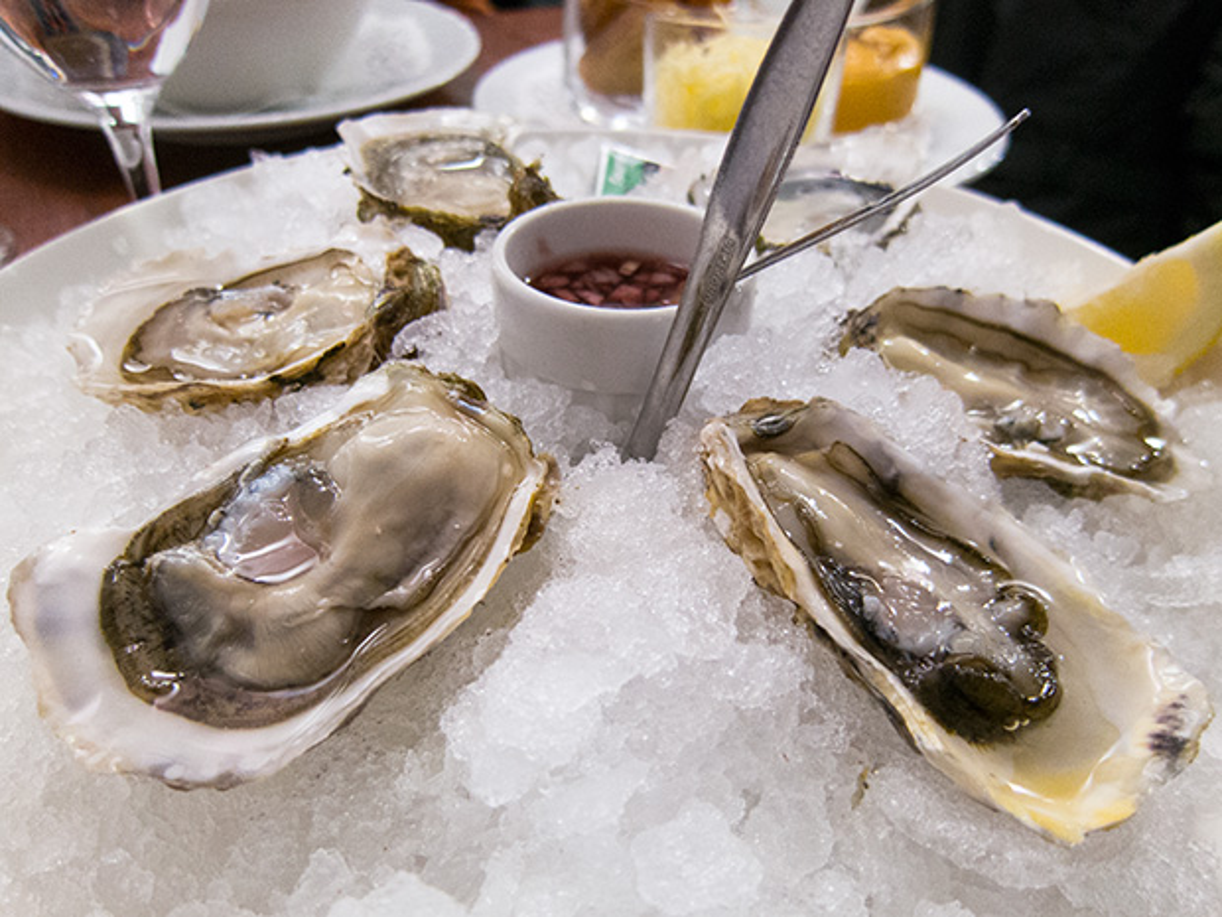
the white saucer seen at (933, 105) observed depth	20.0 inches
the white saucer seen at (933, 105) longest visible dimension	7.6 inches
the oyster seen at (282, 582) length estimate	3.6 inches
